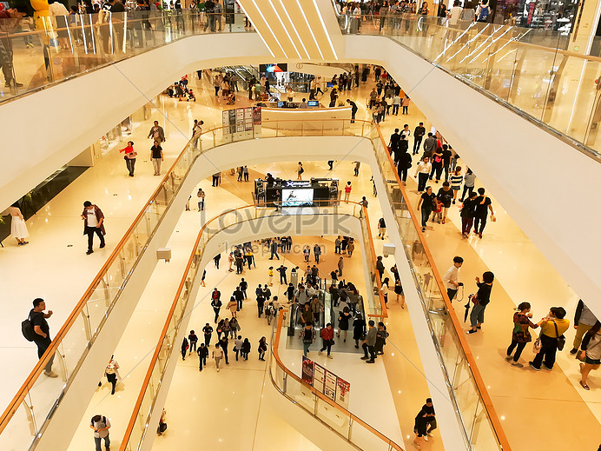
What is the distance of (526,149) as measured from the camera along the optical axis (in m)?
4.43

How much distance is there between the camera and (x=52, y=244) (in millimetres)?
9054

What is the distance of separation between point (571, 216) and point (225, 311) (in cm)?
1263

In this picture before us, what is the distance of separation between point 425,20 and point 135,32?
5436 millimetres

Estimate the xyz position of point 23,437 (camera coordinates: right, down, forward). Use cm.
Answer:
(-248, 190, 426)

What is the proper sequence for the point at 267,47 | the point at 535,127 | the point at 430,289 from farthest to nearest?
the point at 267,47, the point at 430,289, the point at 535,127

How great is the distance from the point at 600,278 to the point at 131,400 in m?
8.91

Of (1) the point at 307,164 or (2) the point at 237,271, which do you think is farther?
(1) the point at 307,164

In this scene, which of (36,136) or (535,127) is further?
(36,136)

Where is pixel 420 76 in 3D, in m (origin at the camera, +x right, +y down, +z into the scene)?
(2.13, -2.64, 8.83)

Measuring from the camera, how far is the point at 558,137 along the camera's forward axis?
3.88 metres

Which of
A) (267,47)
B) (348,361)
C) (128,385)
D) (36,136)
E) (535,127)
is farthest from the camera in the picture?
(267,47)

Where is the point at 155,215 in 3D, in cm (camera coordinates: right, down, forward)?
(-270, -18, 899)

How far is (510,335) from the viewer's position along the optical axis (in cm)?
648

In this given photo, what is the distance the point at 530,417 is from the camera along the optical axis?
5132mm

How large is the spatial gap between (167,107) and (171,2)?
16.4ft

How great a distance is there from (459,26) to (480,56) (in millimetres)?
1866

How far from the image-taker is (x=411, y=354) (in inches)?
461

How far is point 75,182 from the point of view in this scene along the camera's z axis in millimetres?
12714

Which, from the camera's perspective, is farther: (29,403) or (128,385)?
(128,385)

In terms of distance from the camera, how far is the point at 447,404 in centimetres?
566

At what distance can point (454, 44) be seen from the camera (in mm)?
7228

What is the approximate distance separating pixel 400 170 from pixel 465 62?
16.6ft
